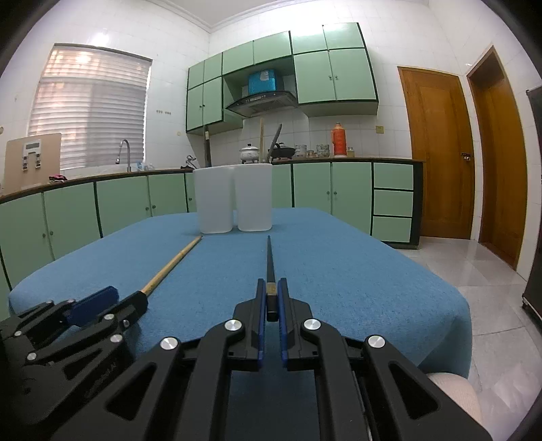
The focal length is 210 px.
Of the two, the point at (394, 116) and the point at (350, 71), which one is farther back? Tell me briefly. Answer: The point at (394, 116) is the farther one.
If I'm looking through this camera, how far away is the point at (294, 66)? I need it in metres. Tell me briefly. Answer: The camera is 1.68 meters from the point at (294, 66).
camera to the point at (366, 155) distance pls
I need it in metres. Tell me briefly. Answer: About 2.04 meters.
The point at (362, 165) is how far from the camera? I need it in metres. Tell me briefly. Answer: Looks like 1.60 meters.
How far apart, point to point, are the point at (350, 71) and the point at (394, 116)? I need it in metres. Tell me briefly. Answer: About 0.73 meters apart.
